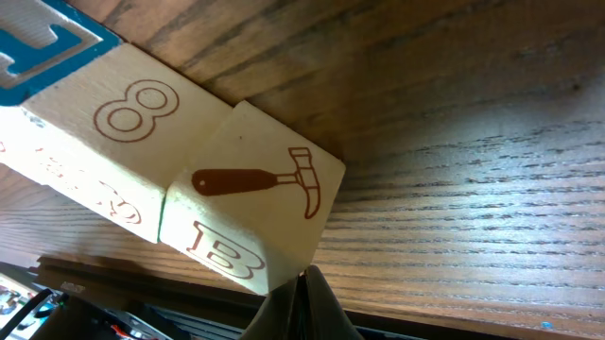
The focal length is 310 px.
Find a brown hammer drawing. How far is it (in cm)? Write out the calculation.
Position in the image: (217, 182)
Endpoints: (192, 183), (319, 183)
Size in pixels = 319 - 192 = 127 px
True size ≈ 2.8 cm
Depth = focal length · true size / size in pixels = 310 · 2.8 / 127 = 6.8 cm
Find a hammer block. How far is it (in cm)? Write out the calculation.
Position in the image: (250, 196)
Endpoints: (190, 163), (318, 241)
Size in pixels = √((318 - 190)² + (241 - 163)²) = 150 px
True size ≈ 3.2 cm
Depth = focal length · true size / size in pixels = 310 · 3.2 / 150 = 6.6 cm
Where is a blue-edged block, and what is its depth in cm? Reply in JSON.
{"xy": [28, 57], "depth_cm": 6.3}
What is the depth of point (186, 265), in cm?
18.5
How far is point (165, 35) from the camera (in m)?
0.069
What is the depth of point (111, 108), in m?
0.065
